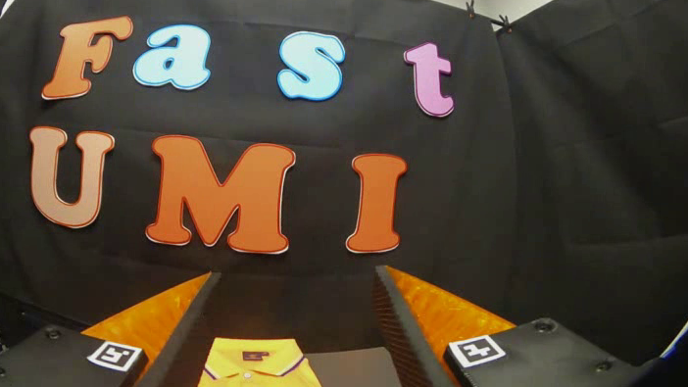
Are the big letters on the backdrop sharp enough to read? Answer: Yes, the big letters are clear enough to read easily.
How far back from the lens is the black wall cloth at (x=547, y=172) in inches? Use a full sentence. Answer: The black wall cloth at (x=547, y=172) has a depth from the camera of 37.5 inches.
Straight-line distance, the point at (x=381, y=90) to the black wall cloth at (x=547, y=172) in inches? Use a full sentence. Answer: From the point at (x=381, y=90) to the black wall cloth at (x=547, y=172) it is 27.0 inches.
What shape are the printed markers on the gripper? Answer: The printed markers on the gripper are roughly square.
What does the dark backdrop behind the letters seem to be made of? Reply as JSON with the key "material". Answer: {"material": "fabric"}
Please compare the point at (x=165, y=266) and the point at (x=381, y=90) and say which is nearer to the camera. Use a full sentence. Answer: Of the point at (x=165, y=266) and the point at (x=381, y=90), the lower depth value goes to the point at (x=165, y=266).
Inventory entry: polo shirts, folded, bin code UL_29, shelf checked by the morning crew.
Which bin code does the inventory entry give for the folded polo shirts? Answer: The bin code given for the folded polo shirts is UL_29.
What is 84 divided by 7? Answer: It is 12.
